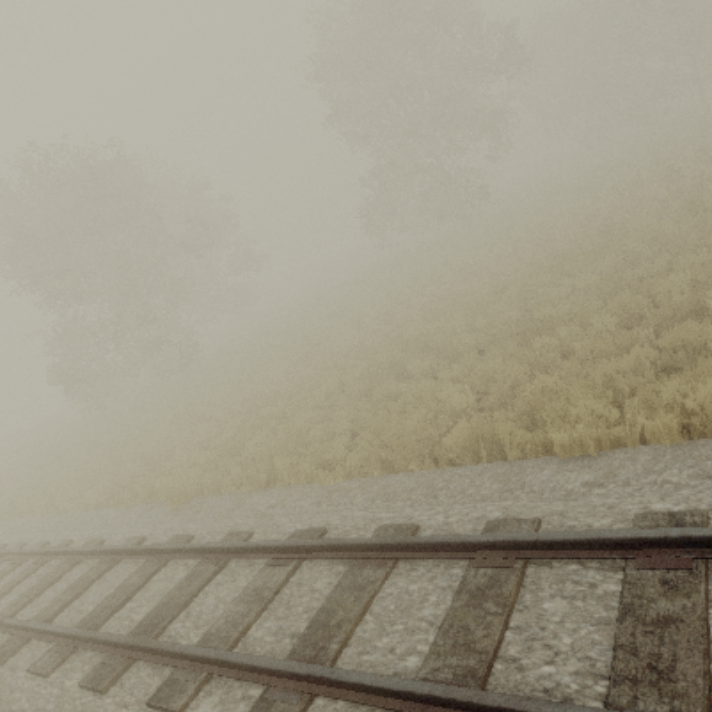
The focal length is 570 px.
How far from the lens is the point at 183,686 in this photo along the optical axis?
5534 millimetres

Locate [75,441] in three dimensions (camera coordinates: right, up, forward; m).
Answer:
(-12.70, -3.81, 25.95)

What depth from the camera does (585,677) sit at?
3.81 metres

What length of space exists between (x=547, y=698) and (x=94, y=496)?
44.3 feet

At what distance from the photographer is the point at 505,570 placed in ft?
16.3

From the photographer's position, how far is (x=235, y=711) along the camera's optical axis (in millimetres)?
4999

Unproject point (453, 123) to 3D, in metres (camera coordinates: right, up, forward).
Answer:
(5.24, 12.53, 30.01)

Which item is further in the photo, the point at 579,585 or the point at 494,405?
the point at 494,405

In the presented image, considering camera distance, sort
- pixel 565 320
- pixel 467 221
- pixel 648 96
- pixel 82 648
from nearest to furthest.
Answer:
pixel 82 648, pixel 565 320, pixel 467 221, pixel 648 96

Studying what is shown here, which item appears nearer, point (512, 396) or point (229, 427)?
point (512, 396)

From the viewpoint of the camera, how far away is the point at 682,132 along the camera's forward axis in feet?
94.5

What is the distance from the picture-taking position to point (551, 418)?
26.3 feet

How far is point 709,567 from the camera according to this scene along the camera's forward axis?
414 cm

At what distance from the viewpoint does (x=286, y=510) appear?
861 centimetres

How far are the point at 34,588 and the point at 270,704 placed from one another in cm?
692

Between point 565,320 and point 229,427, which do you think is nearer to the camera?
point 565,320

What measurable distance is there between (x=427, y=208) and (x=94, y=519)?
88.1 feet

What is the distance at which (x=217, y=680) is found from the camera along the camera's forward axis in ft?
18.0

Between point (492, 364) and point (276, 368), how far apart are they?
9.93 m

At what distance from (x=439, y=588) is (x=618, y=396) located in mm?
4530

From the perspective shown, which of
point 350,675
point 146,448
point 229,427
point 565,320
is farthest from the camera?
point 146,448
